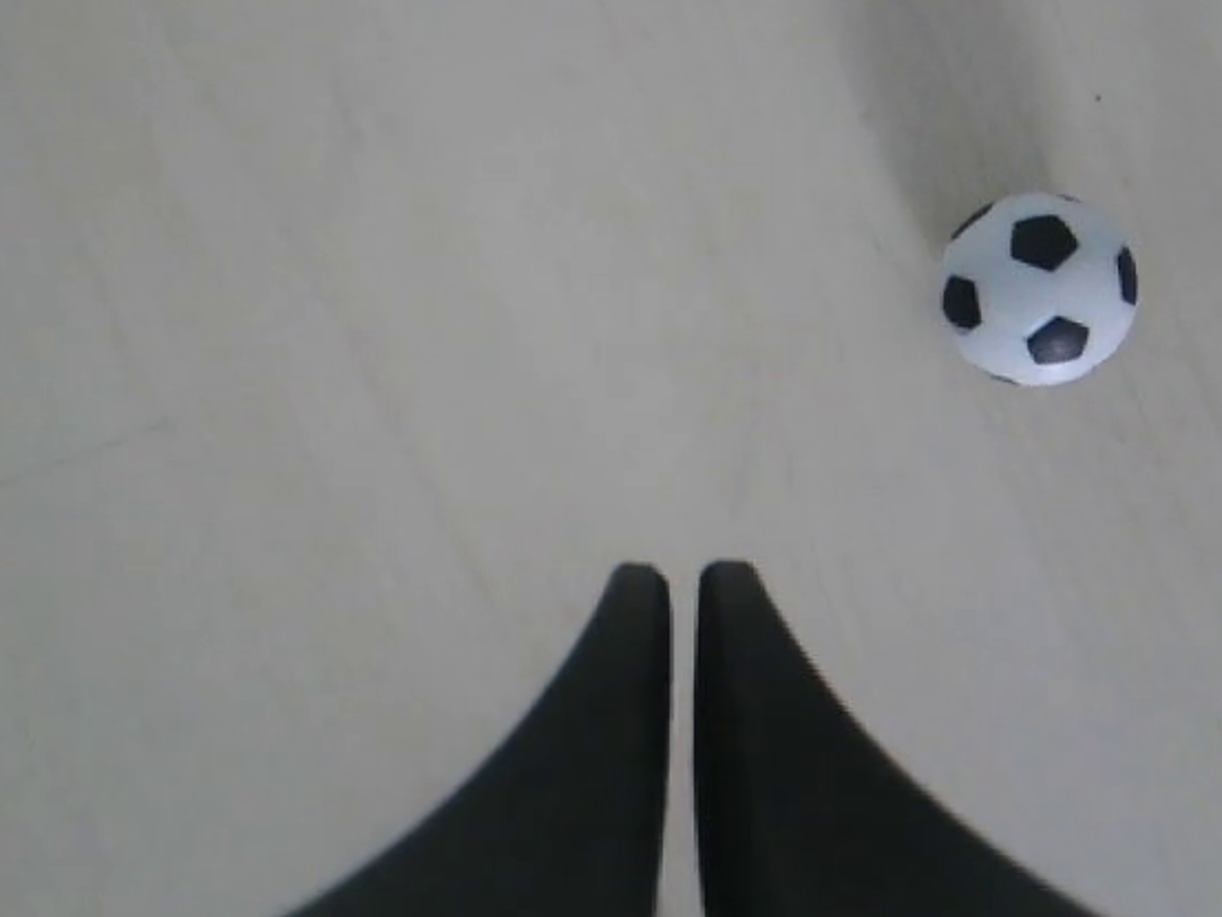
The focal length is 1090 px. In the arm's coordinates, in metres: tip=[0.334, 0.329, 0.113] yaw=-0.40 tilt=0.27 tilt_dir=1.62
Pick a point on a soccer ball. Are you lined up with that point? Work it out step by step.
Soccer ball: at (1039, 270)
Spot straight below the gripper: (740, 445)
Offset right in the picture ≈ 0.052 m
Offset up in the picture ≈ 0.039 m
Picture right, in the arm's axes = (cos(yaw), sin(yaw)) = (cos(-0.40), sin(-0.40)) = (0.921, -0.389)
Picture up, in the arm's axes = (-sin(yaw), cos(yaw)) = (0.389, 0.921)
Move = offset right × picture right + offset up × picture up = 0.052 × (0.921, -0.389) + 0.039 × (0.389, 0.921) = (0.063, 0.016) m
New position = tip + move = (0.334, 0.329) + (0.063, 0.016) = (0.397, 0.345) m
Length of the move = √(0.063² + 0.016²) = 0.065 m
Lined up (within 0.02 m)? 0.065 ≥ 0.02, so no
